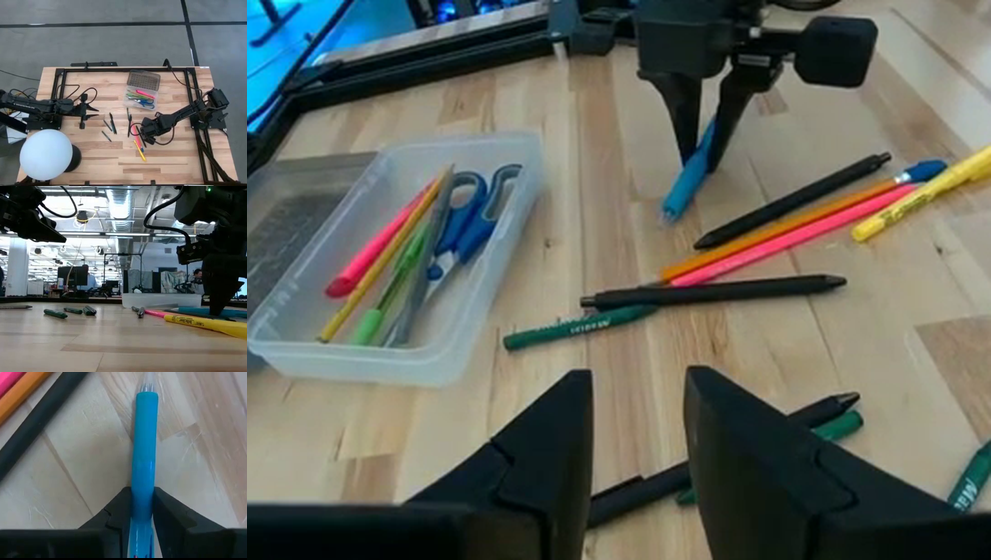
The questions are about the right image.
> Along the gripper's pointing direction, how far is the fingertip plane from the blue scissors at 466,216? Give it in m. Answer in a sentence.
Moving straight along its axis, the tool tip reaches the level of the blue scissors at 466,216 after 0.311 metres.
> quick check: the blue scissors at 466,216 left or right of the tool tip
Answer in a sentence.
Compared with the jaws, the blue scissors at 466,216 is off to the left.
